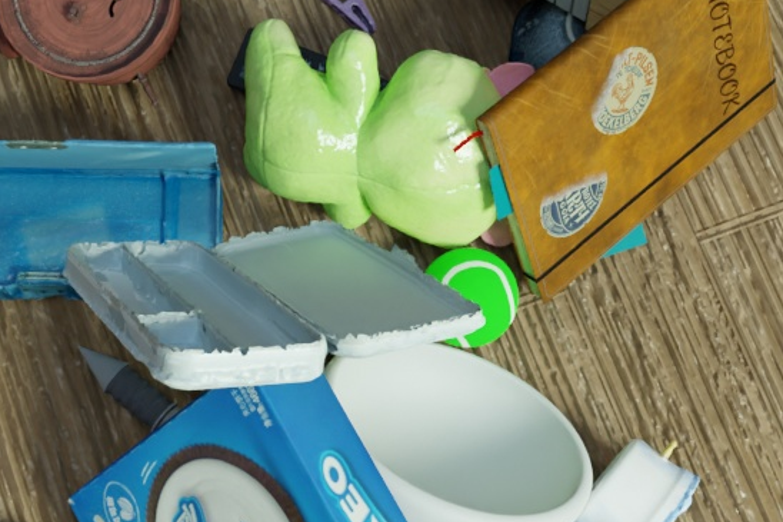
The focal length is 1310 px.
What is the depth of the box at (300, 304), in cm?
74.0
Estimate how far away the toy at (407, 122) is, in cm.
83.9
